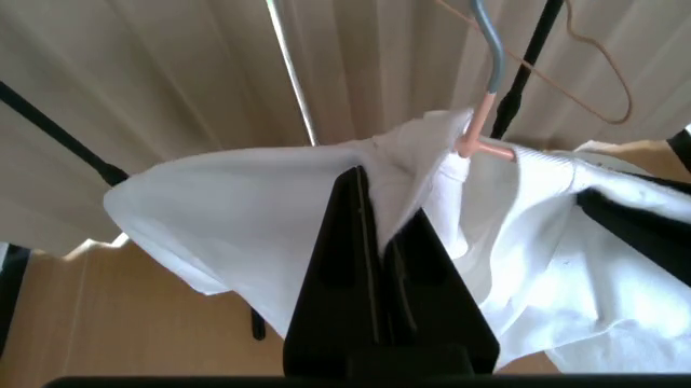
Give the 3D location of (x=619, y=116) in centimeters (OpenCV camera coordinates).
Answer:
(97.7, -27.0, 123.5)

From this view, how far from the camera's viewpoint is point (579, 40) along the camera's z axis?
2.861 feet

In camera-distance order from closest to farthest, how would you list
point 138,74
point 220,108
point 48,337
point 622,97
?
point 138,74
point 220,108
point 622,97
point 48,337

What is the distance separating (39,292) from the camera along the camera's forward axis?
1457 mm

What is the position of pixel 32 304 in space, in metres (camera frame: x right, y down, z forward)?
(-1.271, 0.459, 1.436)

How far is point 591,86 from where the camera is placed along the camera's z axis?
1.049 m

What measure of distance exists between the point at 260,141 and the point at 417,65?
47.8cm

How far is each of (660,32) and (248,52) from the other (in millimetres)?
1022

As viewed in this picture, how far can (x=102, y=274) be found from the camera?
57.68 inches

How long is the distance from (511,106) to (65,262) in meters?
1.806

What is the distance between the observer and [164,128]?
0.917 m

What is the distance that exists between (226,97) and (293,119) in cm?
18.3

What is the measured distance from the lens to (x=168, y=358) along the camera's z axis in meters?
1.265

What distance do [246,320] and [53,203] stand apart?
29.91 inches

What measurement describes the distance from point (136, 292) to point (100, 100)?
0.903m

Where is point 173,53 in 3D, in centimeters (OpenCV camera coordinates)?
(-34.7, -28.7, 71.8)

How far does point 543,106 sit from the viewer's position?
1107 mm

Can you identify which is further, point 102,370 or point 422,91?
point 102,370

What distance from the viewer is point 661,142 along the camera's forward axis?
4.774 ft

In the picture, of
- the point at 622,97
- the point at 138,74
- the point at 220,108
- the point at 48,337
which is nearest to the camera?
the point at 138,74

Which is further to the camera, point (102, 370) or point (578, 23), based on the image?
point (102, 370)

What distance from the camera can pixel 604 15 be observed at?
2.675 ft

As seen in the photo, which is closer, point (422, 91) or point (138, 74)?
point (138, 74)
